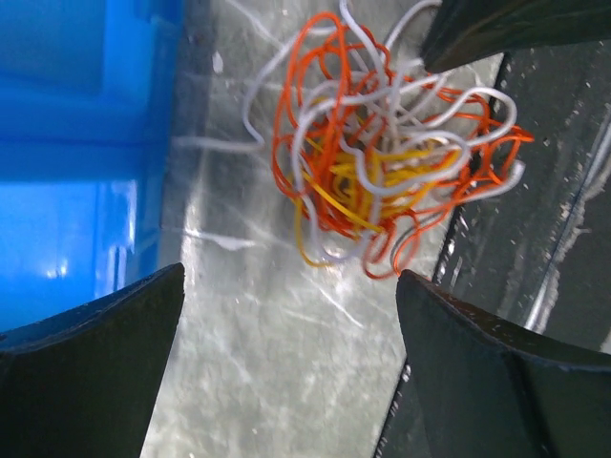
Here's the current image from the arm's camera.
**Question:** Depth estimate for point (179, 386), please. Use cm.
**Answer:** 22.2 cm.

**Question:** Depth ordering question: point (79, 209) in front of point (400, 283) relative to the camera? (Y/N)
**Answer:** N.

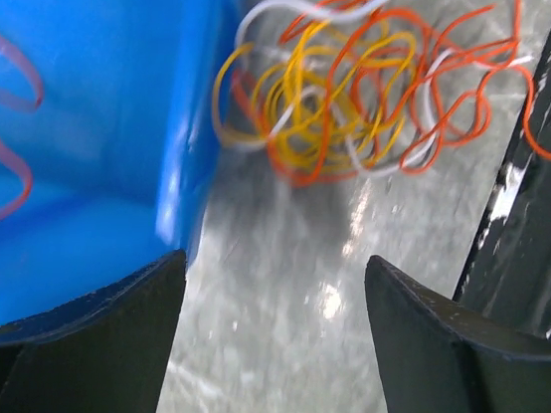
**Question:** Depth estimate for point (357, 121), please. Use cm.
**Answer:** 19.8 cm.

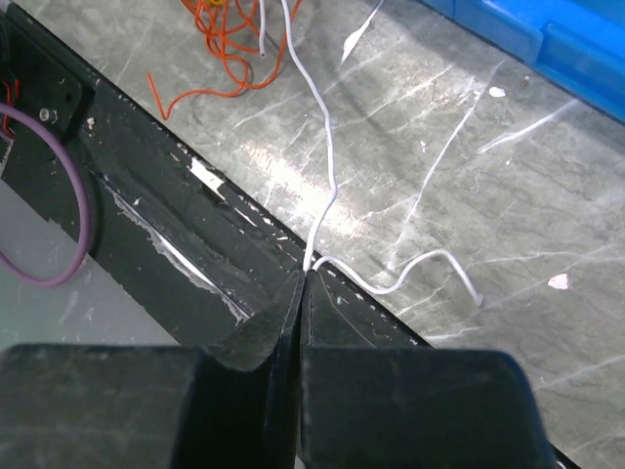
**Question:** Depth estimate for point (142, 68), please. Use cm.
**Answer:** 27.7 cm.

